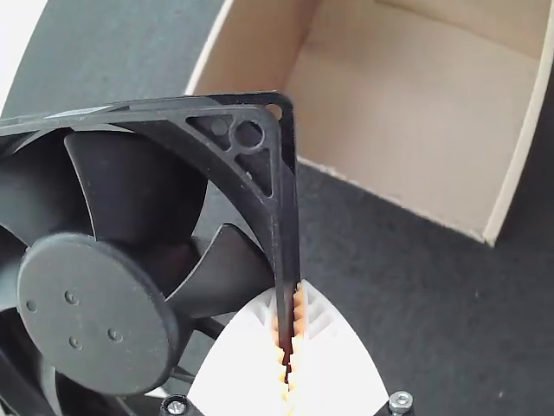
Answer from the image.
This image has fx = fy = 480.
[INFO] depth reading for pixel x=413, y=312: 277mm
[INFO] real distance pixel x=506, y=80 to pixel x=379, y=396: 232mm
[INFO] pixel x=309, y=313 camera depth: 132mm
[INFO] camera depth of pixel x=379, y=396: 100mm
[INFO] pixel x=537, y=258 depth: 246mm
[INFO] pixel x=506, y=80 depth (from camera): 255mm
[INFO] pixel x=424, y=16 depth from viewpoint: 276mm
